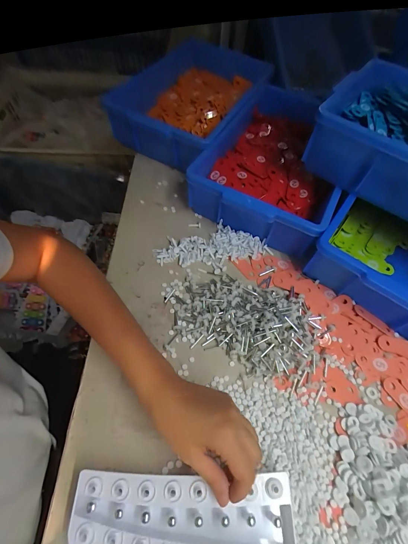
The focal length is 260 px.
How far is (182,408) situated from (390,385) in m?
0.305

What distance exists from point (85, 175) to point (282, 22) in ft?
2.364

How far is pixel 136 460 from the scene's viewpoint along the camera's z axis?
313 mm

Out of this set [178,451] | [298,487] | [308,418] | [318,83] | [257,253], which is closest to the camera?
[178,451]

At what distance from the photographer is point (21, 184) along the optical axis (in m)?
0.951

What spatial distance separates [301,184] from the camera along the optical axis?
487 mm

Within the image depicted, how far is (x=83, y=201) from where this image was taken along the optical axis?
38.13 inches

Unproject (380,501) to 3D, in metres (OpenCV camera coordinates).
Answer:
(0.193, 0.251, 0.284)

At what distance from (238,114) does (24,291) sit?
3.106 feet

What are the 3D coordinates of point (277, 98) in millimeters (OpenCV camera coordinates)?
(160, -376, 564)

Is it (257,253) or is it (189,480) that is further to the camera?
(257,253)

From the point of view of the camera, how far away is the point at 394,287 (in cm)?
34.7

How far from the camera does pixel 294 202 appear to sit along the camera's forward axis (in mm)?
475

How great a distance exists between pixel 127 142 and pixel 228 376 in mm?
506

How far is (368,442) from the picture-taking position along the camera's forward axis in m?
0.322

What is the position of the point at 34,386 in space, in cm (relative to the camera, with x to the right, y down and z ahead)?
(-23.8, 16.0, 36.5)

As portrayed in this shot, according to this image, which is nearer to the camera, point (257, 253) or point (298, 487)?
point (298, 487)

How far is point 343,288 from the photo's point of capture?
1.346ft

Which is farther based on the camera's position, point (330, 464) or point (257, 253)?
point (257, 253)

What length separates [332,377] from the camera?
0.371 metres

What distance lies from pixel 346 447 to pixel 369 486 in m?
0.040

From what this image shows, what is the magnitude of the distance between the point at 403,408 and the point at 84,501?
411mm

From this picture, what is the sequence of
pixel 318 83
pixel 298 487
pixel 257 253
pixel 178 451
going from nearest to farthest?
pixel 178 451, pixel 298 487, pixel 257 253, pixel 318 83
